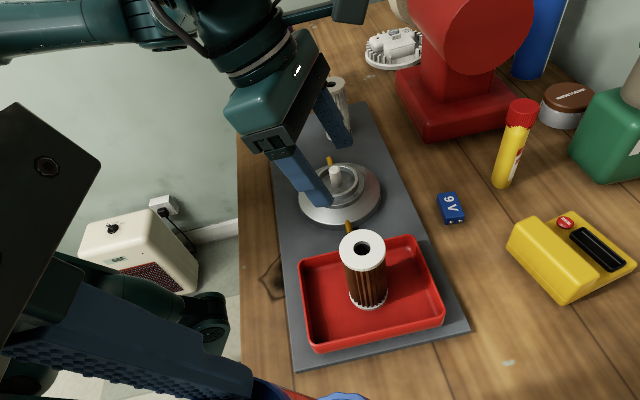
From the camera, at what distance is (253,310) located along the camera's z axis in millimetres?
448

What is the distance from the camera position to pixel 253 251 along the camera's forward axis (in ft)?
1.666

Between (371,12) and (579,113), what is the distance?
2.064 ft

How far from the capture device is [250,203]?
0.571 metres

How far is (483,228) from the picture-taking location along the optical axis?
468 millimetres

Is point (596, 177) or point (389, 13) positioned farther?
point (389, 13)

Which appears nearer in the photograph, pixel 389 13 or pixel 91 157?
pixel 91 157

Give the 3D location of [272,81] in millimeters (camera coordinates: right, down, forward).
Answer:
(-36, -90, 265)

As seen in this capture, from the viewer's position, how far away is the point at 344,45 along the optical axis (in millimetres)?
864

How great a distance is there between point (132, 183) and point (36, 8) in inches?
39.82

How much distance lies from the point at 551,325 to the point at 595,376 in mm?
55

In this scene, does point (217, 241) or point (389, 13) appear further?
point (217, 241)

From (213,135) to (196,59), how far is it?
0.925ft

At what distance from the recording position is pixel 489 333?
1.256 ft

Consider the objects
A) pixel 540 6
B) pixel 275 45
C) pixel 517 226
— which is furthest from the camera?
pixel 540 6

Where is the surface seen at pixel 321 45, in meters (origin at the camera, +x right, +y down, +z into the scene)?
(0.004, -0.393, 0.884)

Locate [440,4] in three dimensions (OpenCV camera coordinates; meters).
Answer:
(0.162, -0.263, 0.469)

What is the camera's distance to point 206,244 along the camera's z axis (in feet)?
5.457

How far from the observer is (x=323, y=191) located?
33.1cm

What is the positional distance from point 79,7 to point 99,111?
0.787 m

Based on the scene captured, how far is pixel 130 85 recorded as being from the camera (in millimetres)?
1072

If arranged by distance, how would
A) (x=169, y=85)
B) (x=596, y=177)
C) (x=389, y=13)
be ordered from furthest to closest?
(x=169, y=85)
(x=389, y=13)
(x=596, y=177)

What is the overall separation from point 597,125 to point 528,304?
0.829 ft
